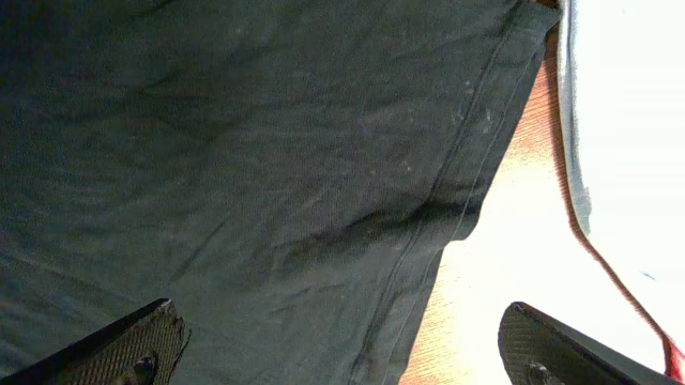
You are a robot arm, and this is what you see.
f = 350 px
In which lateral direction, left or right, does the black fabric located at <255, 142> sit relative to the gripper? Confirmed: left.
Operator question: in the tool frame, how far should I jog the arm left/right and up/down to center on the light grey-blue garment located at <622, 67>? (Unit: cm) It's 17.2 centimetres right and 5.3 centimetres up in the gripper's frame.
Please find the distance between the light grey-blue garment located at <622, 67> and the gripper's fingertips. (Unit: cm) That's about 23.6 centimetres.
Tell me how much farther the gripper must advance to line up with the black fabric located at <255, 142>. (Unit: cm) Looks like 15.0 centimetres.
